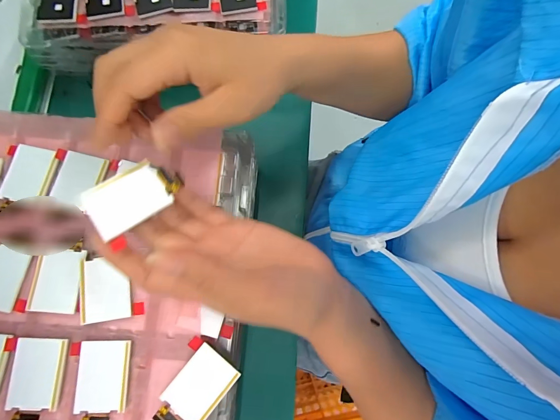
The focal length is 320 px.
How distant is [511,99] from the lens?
0.138 m

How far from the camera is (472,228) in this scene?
196 millimetres

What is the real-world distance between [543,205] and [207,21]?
1.010ft

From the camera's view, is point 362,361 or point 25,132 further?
point 25,132

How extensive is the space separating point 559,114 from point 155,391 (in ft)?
0.916

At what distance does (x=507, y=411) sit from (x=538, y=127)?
128 mm

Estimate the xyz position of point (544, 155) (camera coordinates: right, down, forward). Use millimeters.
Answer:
(113, -23, 137)

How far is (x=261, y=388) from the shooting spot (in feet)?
1.129

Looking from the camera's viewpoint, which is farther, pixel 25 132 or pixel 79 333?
pixel 25 132

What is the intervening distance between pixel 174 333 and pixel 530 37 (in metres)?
0.277

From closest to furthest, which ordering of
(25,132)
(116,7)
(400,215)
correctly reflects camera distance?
(400,215), (25,132), (116,7)

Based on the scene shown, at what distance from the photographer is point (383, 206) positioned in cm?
22.7

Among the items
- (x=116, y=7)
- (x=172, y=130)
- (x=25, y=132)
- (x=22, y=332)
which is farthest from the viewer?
(x=116, y=7)

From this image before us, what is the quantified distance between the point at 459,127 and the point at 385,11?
53.01 inches

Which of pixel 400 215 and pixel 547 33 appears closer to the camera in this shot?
pixel 547 33

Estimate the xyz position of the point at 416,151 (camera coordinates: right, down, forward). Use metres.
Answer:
(0.098, -0.041, 0.228)

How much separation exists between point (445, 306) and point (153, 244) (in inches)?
6.95

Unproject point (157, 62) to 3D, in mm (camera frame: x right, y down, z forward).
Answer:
(-68, -81, 176)

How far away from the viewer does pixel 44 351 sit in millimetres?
227

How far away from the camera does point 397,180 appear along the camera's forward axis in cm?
23.7

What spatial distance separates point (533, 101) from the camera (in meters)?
0.133

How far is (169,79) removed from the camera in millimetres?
183

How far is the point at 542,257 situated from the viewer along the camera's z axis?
0.177 meters
